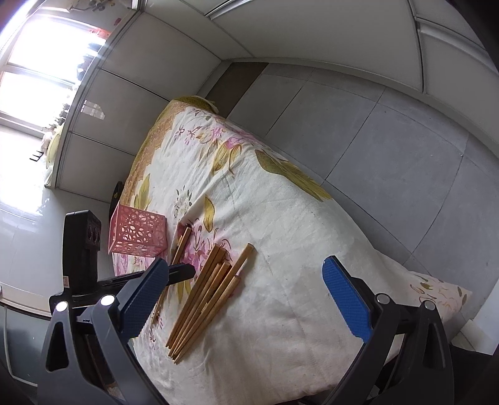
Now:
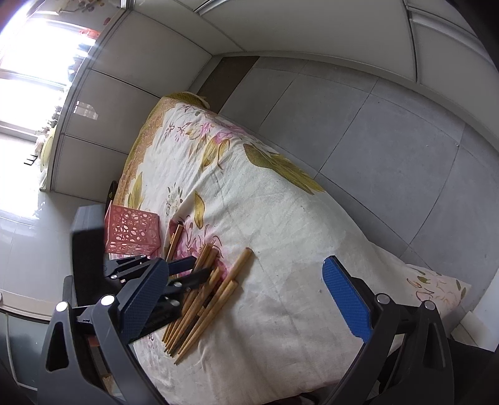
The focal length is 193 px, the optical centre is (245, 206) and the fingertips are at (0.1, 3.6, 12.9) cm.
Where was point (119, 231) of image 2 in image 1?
[126, 232]
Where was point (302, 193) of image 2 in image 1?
[312, 200]
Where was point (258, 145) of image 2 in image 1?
[268, 151]
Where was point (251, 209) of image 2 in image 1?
[262, 214]
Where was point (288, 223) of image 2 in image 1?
[299, 228]
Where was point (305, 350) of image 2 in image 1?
[311, 353]
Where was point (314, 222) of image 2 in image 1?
[324, 228]
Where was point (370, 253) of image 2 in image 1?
[376, 259]
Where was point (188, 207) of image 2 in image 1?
[197, 210]
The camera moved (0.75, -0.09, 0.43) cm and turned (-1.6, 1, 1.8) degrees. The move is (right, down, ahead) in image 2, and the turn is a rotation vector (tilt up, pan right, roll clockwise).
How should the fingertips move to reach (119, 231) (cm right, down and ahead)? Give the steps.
Match in image 1: (126, 232)
Lens distortion: too large to triangulate
Estimated depth ≈ 27.0 cm
Right of the camera ≈ -21.0 cm
Down from the camera ≈ 4.3 cm
From the fingertips = (right, down, depth) - fingertips = (-21.0, 4.3, 27.0) - (0.1, 3.6, 12.9) = (-21.1, 0.7, 14.1) cm
Would closing now pinch that exact spot? no
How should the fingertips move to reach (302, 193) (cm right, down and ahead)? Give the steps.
Match in image 1: (312, 200)
Lens distortion: small
Corrected for the turn = (312, 200) rotated by (1.6, -1, -1.8) degrees = (308, 193)
Parallax in x = 308 - 302 = 6 px, too small to triangulate
Estimated depth ≈ 16.9 cm
Right of the camera = (x - centre x) * depth / focal length = (302 - 245) * 16.9 / 193 = 5.0 cm
Down from the camera = (y - centre y) * depth / focal length = (193 - 206) * 16.9 / 193 = -1.1 cm
From the fingertips = (right, down, depth) - fingertips = (5.0, -1.1, 16.9) - (0.1, 3.6, 12.9) = (4.9, -4.7, 4.0) cm
Would closing now pinch that exact spot? no
